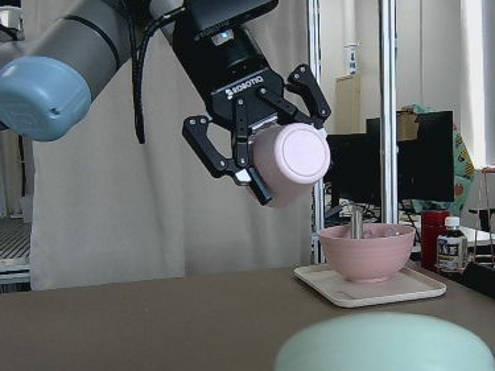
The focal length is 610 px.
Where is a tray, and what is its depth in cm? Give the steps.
Pixel: (408, 284)
Endpoints: (308, 284), (445, 291)
Span in the image = √((445 - 308)² + (291 - 284)²) = 137 px
Actual span ≈ 25.4 cm
Depth = focal length × actual span / span in the image = 610 × 25.4 / 137 = 113.1 cm
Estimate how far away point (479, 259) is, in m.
1.374
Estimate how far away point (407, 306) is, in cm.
102.6
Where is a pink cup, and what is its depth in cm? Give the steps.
Pixel: (292, 155)
Endpoints: (259, 172), (328, 148)
Span in the image = √((328 - 259)² + (172 - 148)²) = 73 px
Actual span ≈ 6.8 cm
Depth = focal length × actual span / span in the image = 610 × 6.8 / 73 = 56.8 cm
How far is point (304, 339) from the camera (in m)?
0.148
